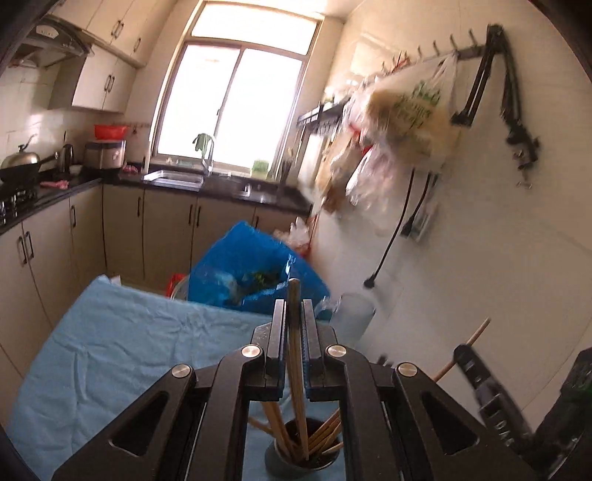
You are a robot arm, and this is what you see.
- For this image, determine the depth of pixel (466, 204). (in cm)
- Approximately 38.9 cm.
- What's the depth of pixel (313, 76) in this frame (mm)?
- 1523 mm from the camera.
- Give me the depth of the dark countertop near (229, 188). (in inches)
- It's about 55.8 in away.
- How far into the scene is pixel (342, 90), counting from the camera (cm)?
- It's about 78.0 cm away.
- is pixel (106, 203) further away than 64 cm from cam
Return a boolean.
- true
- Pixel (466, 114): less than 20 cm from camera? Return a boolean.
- false
